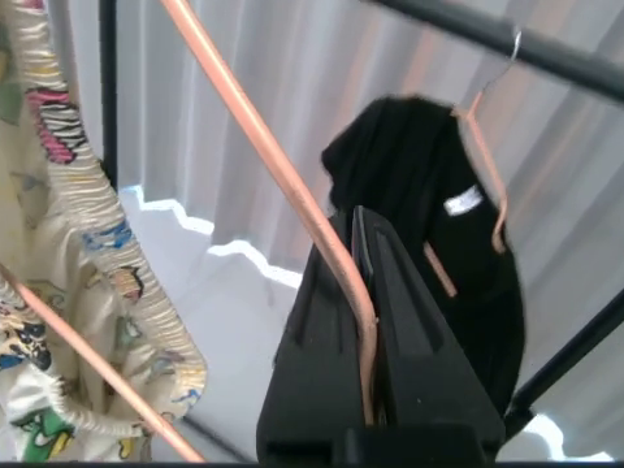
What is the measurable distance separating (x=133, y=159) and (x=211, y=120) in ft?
1.542

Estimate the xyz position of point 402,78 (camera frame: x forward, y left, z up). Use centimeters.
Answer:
(105.2, -22.9, 39.2)

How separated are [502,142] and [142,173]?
133.0cm

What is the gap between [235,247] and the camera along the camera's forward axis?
1.657 m

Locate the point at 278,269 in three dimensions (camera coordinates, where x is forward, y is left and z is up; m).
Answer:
(1.610, 0.124, -0.135)

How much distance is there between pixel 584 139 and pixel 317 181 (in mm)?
719

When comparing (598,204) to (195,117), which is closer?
(598,204)

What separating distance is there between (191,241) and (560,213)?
1.246 meters

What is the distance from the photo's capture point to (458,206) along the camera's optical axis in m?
0.413

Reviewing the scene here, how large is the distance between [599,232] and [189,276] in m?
1.261

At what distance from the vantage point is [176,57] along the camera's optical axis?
52.98 inches

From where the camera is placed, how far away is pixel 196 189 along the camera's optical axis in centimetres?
160.3

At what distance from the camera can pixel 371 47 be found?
1.047 meters

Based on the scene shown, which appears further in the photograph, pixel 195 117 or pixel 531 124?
pixel 195 117

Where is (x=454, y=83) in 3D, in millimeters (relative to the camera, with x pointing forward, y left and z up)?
(1006, -345, 364)

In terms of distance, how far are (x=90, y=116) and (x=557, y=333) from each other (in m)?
1.809

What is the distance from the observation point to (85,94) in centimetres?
160.0

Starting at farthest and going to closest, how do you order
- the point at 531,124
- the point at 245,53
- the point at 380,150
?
the point at 245,53 → the point at 531,124 → the point at 380,150

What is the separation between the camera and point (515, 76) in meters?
0.942

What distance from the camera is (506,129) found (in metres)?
1.010

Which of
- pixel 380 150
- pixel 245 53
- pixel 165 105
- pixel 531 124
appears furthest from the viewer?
pixel 165 105

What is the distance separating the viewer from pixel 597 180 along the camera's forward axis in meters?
0.974

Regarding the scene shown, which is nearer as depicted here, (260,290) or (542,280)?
(542,280)
